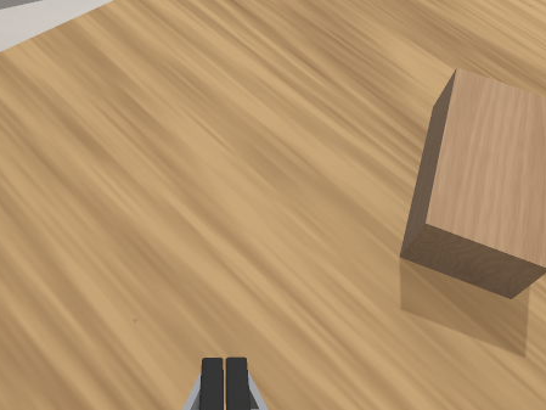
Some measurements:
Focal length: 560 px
Q1. Estimate how far from the lens the block at x=485, y=186 is. (in mm) Answer in JSON.
A1. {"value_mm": 221}

Q2. Estimate how far from the lens the spot at pixel x=189, y=290 is. (in mm) Answer in JSON.
A2. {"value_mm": 204}

Q3. Estimate how far from the lens the spot at pixel x=257, y=354 is. (in mm) Answer in JSON.
A3. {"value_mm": 195}

Q4. Estimate how far from the lens the spot at pixel x=455, y=34 is. (in mm) Answer in JSON.
A4. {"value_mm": 315}

Q5. Estimate how far from the lens the spot at pixel x=260, y=218 is. (in mm) Answer in JSON.
A5. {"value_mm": 226}

